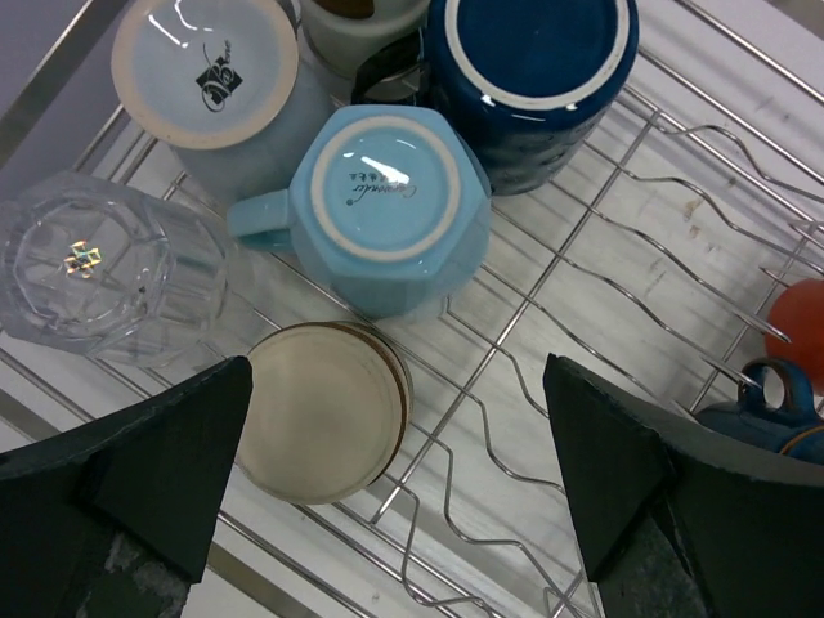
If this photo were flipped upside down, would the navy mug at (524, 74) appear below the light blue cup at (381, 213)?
yes
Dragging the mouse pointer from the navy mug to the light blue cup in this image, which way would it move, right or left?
left
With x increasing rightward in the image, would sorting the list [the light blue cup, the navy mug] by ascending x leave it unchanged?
yes
